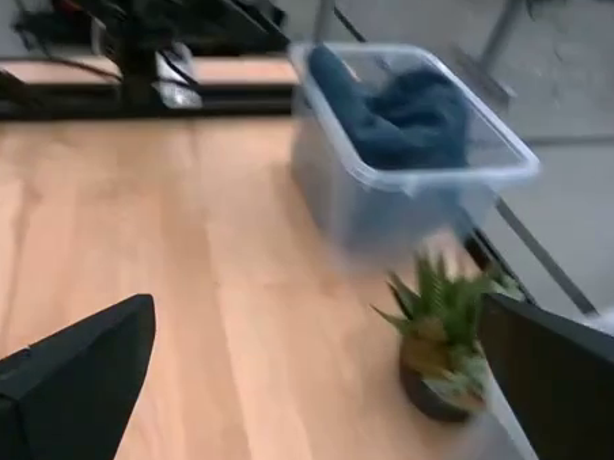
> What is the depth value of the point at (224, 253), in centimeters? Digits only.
47.0
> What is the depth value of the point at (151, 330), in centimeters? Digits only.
10.2
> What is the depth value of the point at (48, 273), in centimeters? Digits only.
41.0
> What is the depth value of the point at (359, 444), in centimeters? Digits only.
35.2
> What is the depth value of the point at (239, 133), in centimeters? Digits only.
64.0
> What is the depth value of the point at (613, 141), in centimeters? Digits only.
280.1
